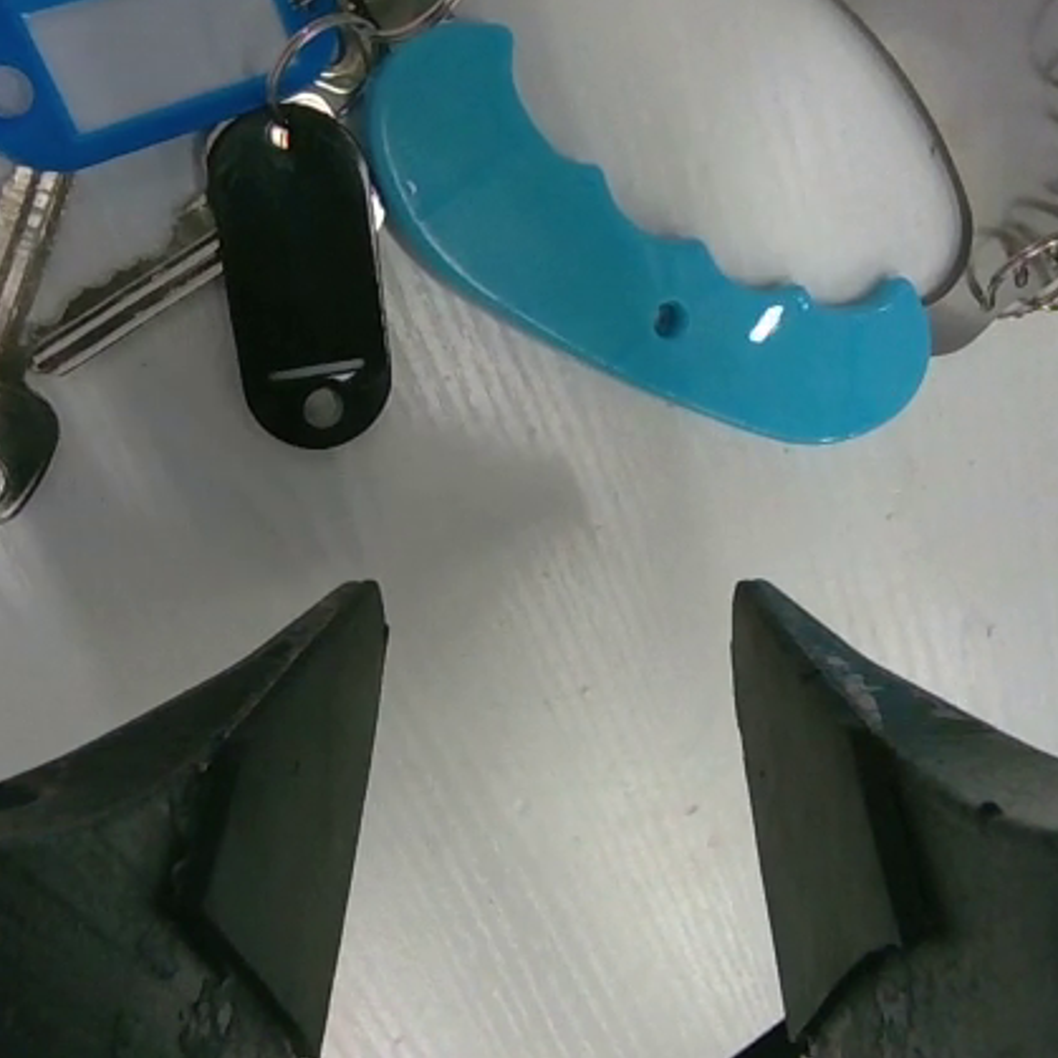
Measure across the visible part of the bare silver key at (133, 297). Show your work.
Actual span ≈ 3.0 cm
Endpoints: (42, 372), (214, 232)
Span in pixels = √((214 − 42)² + (372 − 232)²) = 222 px
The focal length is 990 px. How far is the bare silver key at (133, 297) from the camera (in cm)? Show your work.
Distance = focal length × actual span / span in pixels = 990 × 3.0 / 222 = 13.4 cm
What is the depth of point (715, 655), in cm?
19.1
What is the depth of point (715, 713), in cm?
19.5
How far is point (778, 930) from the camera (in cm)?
11.7
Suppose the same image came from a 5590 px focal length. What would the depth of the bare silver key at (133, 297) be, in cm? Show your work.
Distance = focal length × actual span / span in pixels = 5590 × 3.0 / 222 = 75.5 cm
